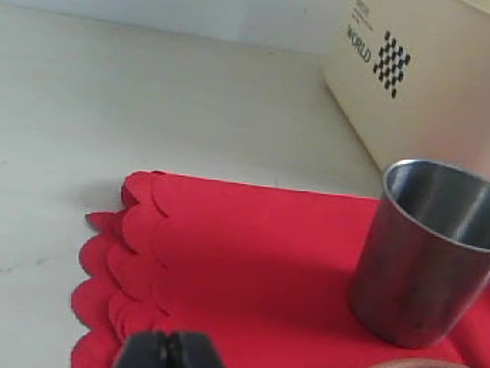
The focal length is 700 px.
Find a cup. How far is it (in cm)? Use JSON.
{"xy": [422, 264], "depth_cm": 33.7}
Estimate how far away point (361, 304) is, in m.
0.377
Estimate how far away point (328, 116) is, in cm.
58.2
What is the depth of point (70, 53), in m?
0.579
